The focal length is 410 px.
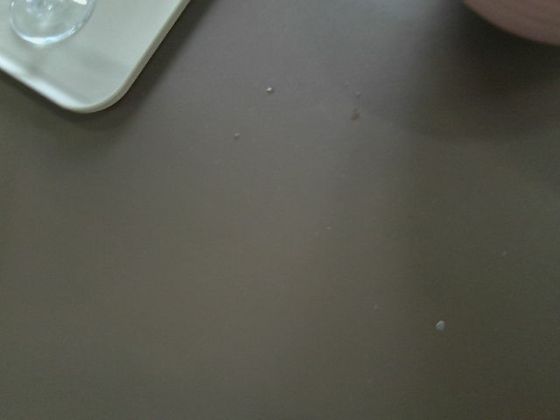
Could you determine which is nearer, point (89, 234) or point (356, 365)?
point (356, 365)

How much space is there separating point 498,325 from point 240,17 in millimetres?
274

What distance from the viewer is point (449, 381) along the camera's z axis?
22.7 centimetres

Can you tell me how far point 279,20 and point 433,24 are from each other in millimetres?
110

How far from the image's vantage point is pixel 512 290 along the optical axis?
237 mm

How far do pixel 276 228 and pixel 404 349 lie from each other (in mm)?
103

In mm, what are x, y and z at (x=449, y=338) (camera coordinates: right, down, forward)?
(97, 72, 233)

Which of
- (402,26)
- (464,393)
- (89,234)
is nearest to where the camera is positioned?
(464,393)

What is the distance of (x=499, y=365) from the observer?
0.227 meters

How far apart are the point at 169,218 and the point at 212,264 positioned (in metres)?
0.043

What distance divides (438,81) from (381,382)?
0.646ft

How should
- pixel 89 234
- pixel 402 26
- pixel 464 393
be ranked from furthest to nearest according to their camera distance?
1. pixel 402 26
2. pixel 89 234
3. pixel 464 393

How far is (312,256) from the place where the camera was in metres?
0.253

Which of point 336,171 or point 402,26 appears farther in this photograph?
point 402,26

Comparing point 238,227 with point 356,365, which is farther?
point 238,227

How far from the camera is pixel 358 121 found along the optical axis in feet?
0.901

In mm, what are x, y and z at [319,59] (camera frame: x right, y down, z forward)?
(28, -108, 290)

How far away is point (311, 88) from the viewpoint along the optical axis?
0.285 m

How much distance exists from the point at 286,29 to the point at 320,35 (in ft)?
0.085

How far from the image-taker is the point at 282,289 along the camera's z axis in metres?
0.248

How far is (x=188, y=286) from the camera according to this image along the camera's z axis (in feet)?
0.823

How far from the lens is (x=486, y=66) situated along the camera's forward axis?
0.275m

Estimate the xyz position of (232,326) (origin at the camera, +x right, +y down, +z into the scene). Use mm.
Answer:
(-29, 68, 243)
